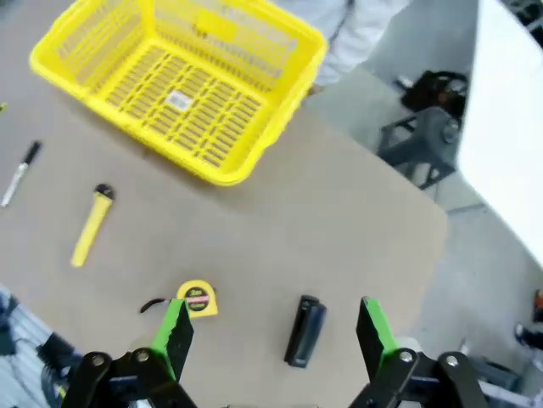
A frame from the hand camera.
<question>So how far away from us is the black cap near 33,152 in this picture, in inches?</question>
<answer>It's about 17.1 in away.</answer>
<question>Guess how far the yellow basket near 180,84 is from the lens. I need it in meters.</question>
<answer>0.510 m from the camera.</answer>
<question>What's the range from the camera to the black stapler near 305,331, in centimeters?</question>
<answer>Depth: 45.4 cm.</answer>
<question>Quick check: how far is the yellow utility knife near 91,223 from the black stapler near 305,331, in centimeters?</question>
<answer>Approximately 38.0 cm.</answer>
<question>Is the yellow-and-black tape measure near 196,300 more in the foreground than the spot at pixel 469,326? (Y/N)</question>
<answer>Y.</answer>
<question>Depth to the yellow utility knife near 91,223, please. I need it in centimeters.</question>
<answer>Roughly 44.1 cm.</answer>
